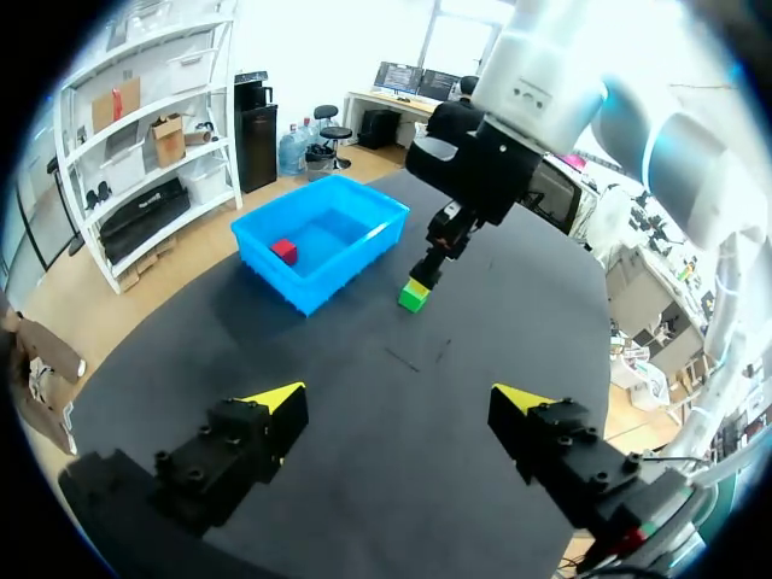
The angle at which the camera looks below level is 48°.
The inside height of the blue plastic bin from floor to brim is 67 mm.
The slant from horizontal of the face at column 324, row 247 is 2°.
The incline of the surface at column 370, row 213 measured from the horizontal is 88°.
